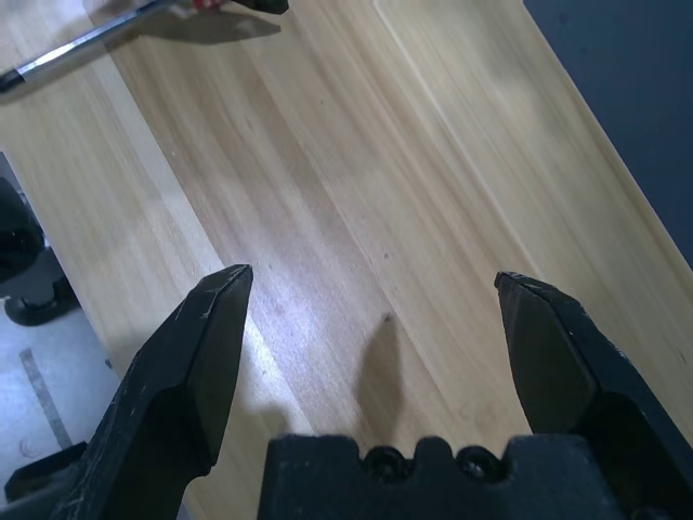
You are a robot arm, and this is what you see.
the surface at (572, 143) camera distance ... 248 millimetres
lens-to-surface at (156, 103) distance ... 192 millimetres
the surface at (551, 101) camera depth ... 252 millimetres
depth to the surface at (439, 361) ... 195 millimetres
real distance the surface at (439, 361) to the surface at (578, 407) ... 116 millimetres
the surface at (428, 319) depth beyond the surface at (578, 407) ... 118 millimetres
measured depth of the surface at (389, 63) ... 230 millimetres
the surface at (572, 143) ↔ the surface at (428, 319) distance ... 141 millimetres
